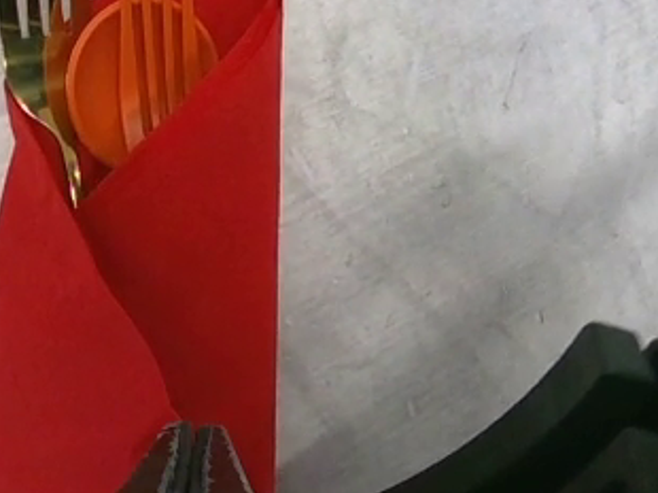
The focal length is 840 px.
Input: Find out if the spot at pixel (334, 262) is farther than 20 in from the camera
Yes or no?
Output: No.
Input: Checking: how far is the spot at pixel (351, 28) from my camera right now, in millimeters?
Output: The depth is 251 mm.
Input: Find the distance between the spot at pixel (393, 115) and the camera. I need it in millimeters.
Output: That's 257 mm.
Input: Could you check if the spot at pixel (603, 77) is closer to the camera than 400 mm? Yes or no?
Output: Yes.
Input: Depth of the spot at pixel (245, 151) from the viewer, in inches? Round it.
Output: Maybe 9 in.
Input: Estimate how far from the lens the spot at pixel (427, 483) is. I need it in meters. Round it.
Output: Its depth is about 0.18 m.
